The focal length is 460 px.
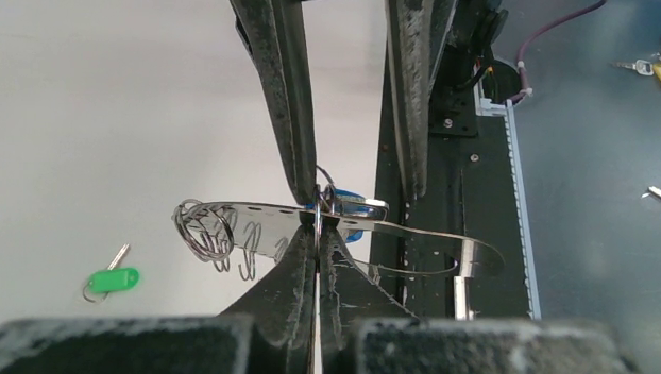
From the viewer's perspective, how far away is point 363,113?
1.878 feet

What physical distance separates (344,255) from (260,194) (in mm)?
397

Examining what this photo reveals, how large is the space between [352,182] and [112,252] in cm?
26.4

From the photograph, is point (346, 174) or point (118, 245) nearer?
point (118, 245)

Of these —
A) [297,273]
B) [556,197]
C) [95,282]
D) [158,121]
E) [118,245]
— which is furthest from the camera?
[158,121]

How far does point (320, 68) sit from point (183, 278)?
32.7 cm

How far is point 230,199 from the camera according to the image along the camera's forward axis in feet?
1.644

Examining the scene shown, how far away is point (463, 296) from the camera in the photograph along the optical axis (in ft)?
1.445

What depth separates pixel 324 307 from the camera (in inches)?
3.29

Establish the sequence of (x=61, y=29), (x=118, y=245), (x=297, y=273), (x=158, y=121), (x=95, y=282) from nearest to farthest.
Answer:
(x=297, y=273), (x=95, y=282), (x=118, y=245), (x=158, y=121), (x=61, y=29)

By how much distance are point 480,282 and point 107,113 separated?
0.480 meters

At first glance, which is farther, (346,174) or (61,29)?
(61,29)

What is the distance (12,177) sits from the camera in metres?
0.513

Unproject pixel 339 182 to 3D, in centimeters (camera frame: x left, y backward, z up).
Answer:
(-1.0, -51.4, 0.5)

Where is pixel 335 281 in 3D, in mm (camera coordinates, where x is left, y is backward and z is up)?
(-1, -98, -20)

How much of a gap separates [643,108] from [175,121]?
1.919 ft

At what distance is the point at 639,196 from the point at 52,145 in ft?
2.218

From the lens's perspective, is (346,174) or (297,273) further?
(346,174)

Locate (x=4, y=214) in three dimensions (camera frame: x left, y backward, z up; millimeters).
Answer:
(355, -488, -30)

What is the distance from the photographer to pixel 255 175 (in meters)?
0.518

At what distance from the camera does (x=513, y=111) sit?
1.870 feet

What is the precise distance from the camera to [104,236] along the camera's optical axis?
0.475 metres

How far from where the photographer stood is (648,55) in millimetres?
628
